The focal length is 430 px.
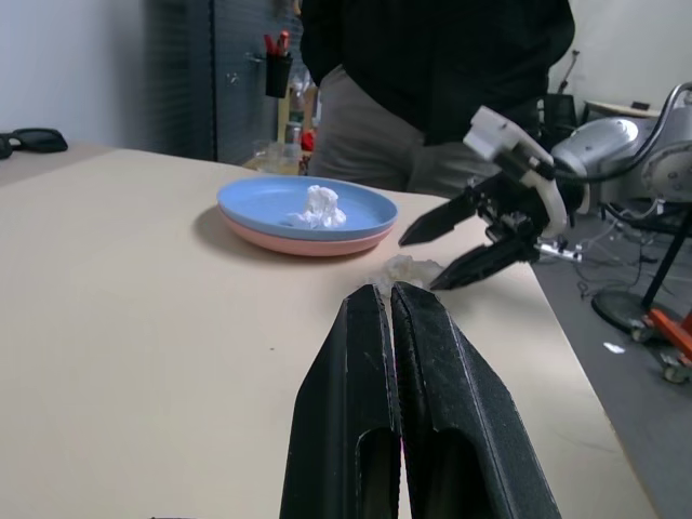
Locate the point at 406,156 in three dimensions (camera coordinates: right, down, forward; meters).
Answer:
(0.111, -0.199, 0.816)

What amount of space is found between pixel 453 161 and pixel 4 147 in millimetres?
714

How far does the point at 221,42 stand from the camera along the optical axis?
1.029 meters

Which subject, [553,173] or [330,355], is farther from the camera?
[553,173]

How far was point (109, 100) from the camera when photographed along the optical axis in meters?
0.929

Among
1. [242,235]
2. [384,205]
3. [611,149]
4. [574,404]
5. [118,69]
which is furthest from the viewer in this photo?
[118,69]

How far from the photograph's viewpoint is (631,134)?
0.347 metres

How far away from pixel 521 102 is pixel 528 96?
0.60 inches

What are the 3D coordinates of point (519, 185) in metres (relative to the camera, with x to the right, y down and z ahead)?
(0.132, -0.058, 0.328)

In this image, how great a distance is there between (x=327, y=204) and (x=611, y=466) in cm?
31.6

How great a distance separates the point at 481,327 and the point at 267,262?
19.3cm

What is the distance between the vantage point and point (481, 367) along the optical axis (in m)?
0.070

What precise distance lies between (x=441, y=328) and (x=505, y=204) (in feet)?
0.963

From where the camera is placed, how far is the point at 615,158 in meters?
0.347

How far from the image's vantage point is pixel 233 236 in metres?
0.430

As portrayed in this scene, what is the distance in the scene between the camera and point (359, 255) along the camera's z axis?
42.4 cm

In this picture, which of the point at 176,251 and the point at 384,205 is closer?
the point at 176,251

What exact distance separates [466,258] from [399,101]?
1.656 ft

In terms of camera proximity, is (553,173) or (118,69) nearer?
(553,173)

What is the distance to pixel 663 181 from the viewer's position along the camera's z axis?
335 millimetres

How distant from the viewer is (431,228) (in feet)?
1.262

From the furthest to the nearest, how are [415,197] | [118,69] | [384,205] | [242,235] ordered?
[118,69] → [415,197] → [384,205] → [242,235]

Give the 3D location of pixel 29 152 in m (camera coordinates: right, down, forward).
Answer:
(-0.486, -0.164, 0.642)
